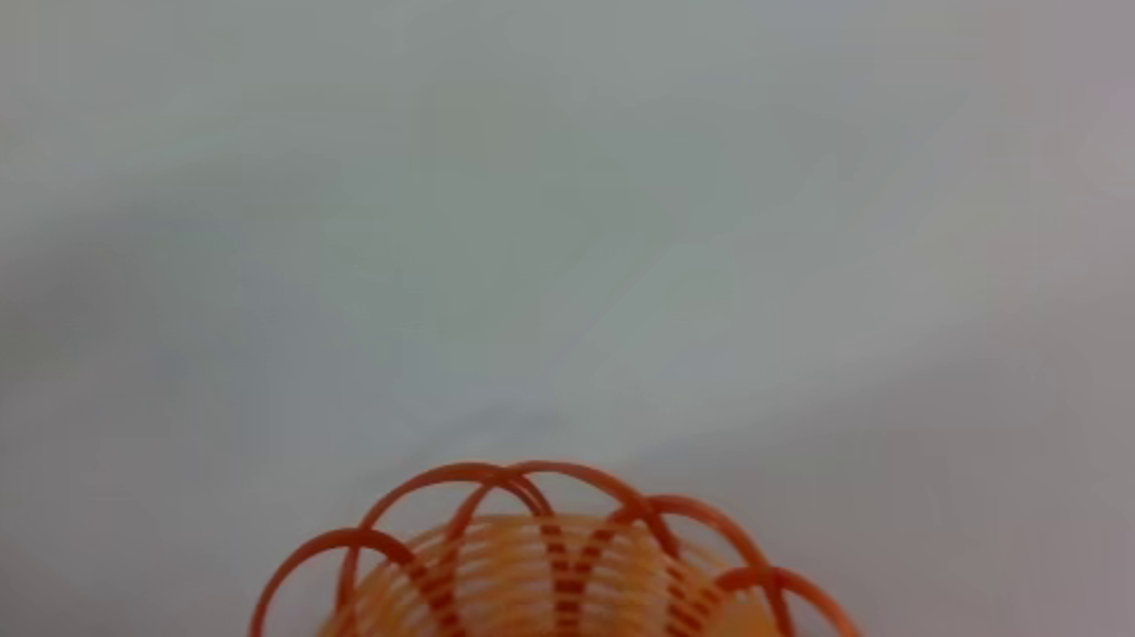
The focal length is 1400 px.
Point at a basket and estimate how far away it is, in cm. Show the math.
Pixel: (508, 591)
Endpoints: (259, 606), (838, 606)
Apparent size = 838 - 259 = 579 px
Actual size ≈ 12.6 cm
Depth = focal length × actual size / apparent size = 1400 × 12.6 / 579 = 30.5 cm
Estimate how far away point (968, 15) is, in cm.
42.5
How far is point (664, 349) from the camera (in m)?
0.359
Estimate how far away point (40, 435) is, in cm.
37.1
